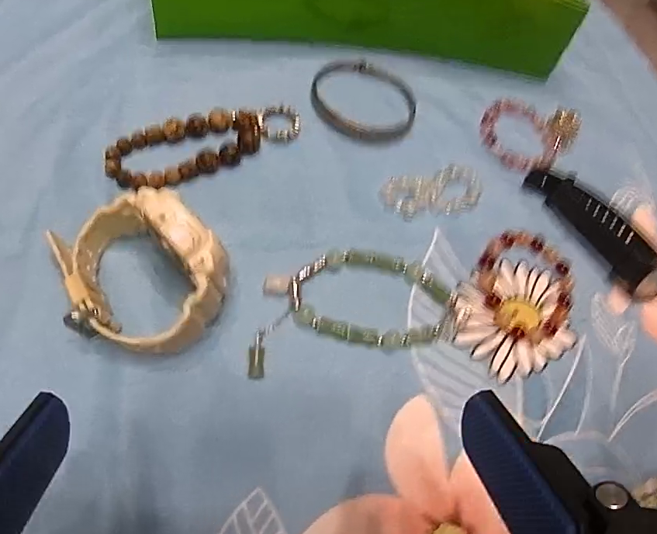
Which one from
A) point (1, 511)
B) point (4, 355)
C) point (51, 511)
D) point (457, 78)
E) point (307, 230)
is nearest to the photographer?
point (1, 511)

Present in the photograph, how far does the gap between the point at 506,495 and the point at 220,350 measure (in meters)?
0.127

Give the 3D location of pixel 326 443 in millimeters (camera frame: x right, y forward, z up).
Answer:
(1, 177, -69)

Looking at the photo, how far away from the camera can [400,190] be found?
23.6 cm

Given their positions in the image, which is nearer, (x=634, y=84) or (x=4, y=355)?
(x=4, y=355)

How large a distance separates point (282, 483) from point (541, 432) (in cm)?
11.8

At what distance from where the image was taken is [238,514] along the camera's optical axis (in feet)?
0.519

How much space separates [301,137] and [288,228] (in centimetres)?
5.5

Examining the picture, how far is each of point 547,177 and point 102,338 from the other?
23.9 cm

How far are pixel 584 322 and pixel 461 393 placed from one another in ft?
0.280

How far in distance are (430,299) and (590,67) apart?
11.20 inches

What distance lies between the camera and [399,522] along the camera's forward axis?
167mm

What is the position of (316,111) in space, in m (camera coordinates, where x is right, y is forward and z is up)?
(-0.005, 0.249, 0.084)

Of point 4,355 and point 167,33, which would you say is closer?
point 4,355

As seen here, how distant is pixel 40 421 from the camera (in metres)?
0.087

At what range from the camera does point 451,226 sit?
0.762ft

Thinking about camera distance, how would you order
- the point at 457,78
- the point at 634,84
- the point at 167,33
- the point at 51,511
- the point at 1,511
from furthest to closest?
the point at 634,84
the point at 457,78
the point at 167,33
the point at 51,511
the point at 1,511

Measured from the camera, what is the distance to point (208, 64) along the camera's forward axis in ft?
0.829

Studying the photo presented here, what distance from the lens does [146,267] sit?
19.4 centimetres

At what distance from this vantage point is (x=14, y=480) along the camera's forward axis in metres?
0.072

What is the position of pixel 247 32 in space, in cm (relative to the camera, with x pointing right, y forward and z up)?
(-4.6, 26.2, 14.3)

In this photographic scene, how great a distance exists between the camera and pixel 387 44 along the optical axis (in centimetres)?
27.8
